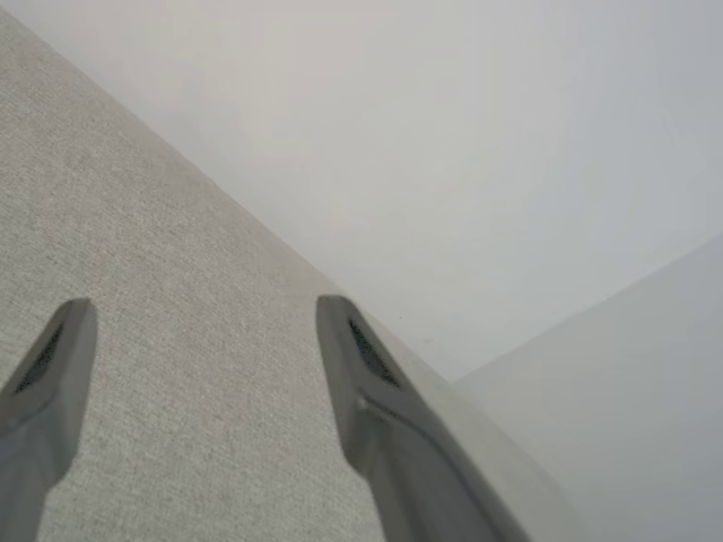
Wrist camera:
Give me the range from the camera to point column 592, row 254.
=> Roughly 80.7 cm from the viewpoint.
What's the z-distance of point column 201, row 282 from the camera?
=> I'd say 30.3 cm.
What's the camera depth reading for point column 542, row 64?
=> It's about 61.0 cm away.
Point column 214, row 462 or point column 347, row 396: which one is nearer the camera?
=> Point column 347, row 396 is closer.
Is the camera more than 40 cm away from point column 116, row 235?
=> No
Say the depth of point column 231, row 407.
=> Its depth is about 26.5 cm.
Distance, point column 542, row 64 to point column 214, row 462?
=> Around 53.2 cm.
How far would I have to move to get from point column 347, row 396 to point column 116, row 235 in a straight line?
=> Roughly 22.3 cm in a straight line.
